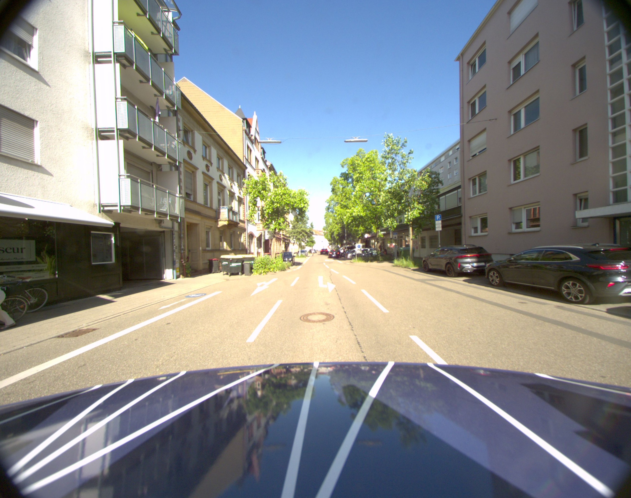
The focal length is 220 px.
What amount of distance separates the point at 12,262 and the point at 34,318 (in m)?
1.62

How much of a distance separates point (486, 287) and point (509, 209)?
678cm

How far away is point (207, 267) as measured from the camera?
16043mm

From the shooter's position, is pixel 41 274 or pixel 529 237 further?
pixel 529 237

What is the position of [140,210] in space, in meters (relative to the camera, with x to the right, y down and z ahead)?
(-6.86, -1.60, 8.62)

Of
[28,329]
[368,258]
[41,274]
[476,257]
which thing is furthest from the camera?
[368,258]

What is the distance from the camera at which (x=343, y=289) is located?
8.97m

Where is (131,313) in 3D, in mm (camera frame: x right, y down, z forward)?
(-5530, 1859, 6607)

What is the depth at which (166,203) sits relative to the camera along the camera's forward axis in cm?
1009

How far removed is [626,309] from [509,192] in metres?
9.17

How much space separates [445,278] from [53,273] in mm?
15934

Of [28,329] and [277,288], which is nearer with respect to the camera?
[28,329]

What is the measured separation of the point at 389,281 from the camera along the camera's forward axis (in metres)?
11.0

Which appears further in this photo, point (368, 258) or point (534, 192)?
point (368, 258)

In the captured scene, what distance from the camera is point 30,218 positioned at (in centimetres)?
523

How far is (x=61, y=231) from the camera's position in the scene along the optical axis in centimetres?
710

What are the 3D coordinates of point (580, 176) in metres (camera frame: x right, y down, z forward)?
(10.94, -3.10, 9.20)

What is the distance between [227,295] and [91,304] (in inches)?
172

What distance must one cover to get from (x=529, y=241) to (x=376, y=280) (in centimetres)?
820

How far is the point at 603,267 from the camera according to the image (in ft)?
17.4

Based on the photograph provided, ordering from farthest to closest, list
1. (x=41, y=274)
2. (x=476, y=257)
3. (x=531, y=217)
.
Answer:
(x=531, y=217), (x=476, y=257), (x=41, y=274)

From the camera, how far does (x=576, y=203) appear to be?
9.50 metres

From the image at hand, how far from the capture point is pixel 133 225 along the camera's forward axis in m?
9.90
